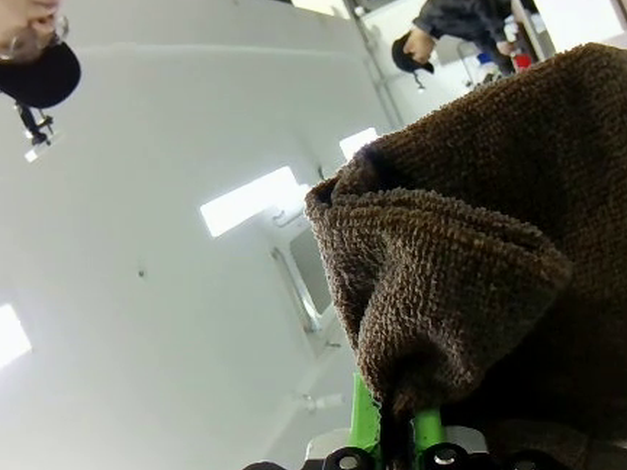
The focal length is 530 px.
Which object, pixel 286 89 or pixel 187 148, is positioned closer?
pixel 187 148

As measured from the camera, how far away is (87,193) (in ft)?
6.637

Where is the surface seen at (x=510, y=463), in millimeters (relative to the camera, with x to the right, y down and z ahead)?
(39, 44, 92)

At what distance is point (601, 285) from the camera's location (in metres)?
0.119

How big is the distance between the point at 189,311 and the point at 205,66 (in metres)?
1.554

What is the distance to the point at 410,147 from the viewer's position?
0.398 ft

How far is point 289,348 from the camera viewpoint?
2888 mm

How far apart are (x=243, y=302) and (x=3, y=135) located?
56.61 inches

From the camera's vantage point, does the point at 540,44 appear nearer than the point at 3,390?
No

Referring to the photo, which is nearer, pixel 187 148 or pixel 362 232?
pixel 362 232

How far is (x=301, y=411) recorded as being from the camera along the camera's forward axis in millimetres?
2704

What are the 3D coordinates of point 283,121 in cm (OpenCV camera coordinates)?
(-20.6, -80.5, 367.2)

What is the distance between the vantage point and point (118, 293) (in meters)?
2.020

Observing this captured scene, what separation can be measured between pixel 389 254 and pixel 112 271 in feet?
6.849

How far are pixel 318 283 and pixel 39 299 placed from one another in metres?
1.926

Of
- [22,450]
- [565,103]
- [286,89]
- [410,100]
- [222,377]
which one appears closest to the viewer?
[565,103]

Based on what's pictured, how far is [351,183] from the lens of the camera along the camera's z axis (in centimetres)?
12.2

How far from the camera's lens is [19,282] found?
1.640 meters

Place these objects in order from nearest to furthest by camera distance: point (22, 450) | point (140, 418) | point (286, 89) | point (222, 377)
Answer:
point (22, 450), point (140, 418), point (222, 377), point (286, 89)

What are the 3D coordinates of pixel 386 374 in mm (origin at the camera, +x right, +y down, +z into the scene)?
(17, 32, 117)

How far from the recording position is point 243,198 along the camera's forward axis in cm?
296.2

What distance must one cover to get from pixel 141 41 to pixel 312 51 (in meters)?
2.288

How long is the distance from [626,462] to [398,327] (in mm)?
84
